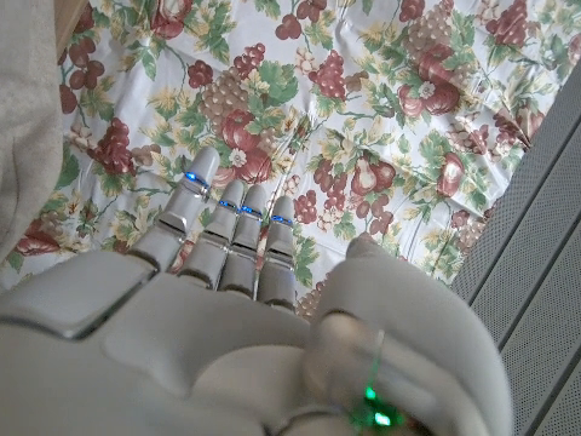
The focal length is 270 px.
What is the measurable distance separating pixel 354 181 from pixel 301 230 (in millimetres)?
144

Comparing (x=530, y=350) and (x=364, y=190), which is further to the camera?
(x=530, y=350)

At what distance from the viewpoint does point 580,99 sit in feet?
4.551

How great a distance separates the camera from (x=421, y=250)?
0.622m

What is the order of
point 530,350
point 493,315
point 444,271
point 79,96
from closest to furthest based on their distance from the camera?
point 79,96 < point 444,271 < point 530,350 < point 493,315

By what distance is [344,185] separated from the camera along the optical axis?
561mm

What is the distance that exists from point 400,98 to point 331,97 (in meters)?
0.154

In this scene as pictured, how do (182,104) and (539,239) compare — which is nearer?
(182,104)

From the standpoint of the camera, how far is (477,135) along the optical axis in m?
0.613

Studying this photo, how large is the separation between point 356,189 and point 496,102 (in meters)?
0.349

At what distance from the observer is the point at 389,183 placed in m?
0.575

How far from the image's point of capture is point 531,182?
4.493 ft

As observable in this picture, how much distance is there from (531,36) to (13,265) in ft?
3.587

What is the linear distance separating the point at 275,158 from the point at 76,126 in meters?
0.348

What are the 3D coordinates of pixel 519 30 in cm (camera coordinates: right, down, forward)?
(47.5, -35.9, 59.5)

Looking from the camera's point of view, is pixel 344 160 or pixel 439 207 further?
pixel 439 207

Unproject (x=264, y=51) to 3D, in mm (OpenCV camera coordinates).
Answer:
(-49, -281, 495)

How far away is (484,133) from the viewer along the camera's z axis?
0.616 m

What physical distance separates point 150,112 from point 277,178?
251 mm

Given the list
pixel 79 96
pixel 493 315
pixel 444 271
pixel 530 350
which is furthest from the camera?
pixel 493 315

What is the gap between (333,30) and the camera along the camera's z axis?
1.780 ft

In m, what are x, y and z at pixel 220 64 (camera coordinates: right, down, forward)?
(-0.124, -0.249, 0.472)

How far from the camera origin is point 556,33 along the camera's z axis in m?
0.617
